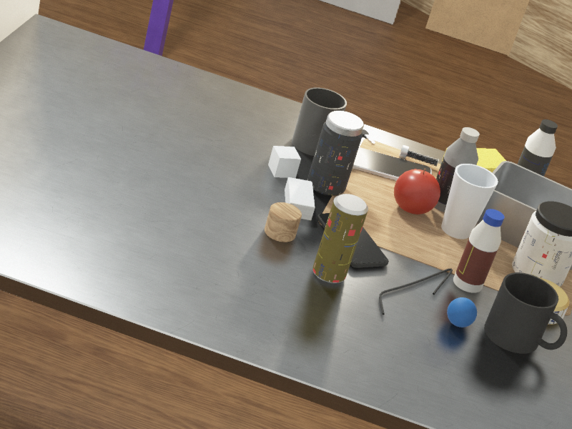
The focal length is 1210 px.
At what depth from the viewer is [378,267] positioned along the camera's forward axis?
1.911m

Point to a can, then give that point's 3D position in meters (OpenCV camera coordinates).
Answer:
(339,238), at (0.080, 0.035, 1.795)

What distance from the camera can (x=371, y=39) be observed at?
186.82 inches

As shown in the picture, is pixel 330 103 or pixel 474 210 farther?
pixel 330 103

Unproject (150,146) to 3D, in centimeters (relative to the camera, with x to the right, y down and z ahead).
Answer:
(-23.0, -11.6, 205.5)

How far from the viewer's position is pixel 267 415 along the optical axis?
277.0cm

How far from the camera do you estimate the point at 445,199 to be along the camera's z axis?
6.862 feet

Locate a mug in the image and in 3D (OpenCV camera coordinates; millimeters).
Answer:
(521,318), at (345, 152, 1776)

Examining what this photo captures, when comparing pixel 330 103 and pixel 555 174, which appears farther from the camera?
pixel 555 174

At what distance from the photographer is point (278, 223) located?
1.888 m

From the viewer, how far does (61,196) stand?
1.864 m

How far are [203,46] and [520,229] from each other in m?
2.457

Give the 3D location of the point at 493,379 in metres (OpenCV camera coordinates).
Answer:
(0.298, 0.236, 1.740)

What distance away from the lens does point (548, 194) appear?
213.8 cm

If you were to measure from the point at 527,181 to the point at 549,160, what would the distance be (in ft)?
0.303

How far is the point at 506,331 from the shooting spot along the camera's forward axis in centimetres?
179.5

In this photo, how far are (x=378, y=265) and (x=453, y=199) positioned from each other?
0.650ft

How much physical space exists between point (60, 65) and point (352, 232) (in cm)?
73.1

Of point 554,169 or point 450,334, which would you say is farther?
point 554,169
